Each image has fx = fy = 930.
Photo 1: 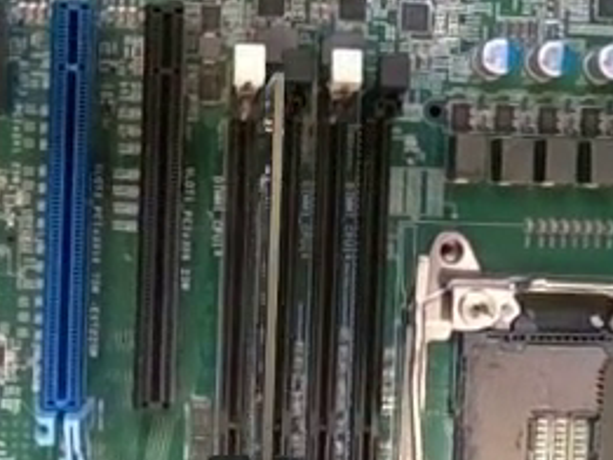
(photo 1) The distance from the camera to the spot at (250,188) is 8 in.
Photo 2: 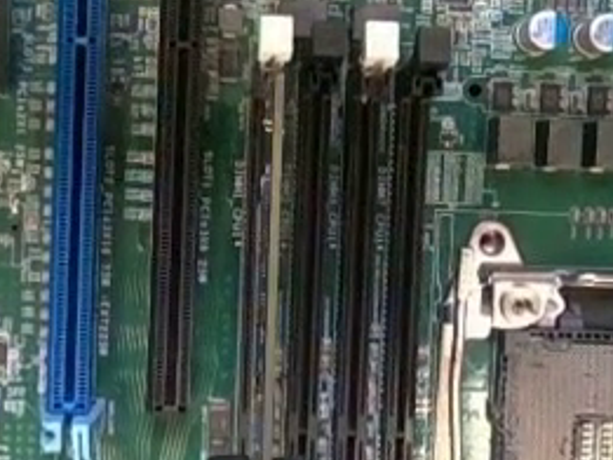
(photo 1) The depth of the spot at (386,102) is 8 in.
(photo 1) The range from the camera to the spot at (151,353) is 8 in.
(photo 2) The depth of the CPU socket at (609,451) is 8 in.
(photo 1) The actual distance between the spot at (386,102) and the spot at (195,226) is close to 2 in.
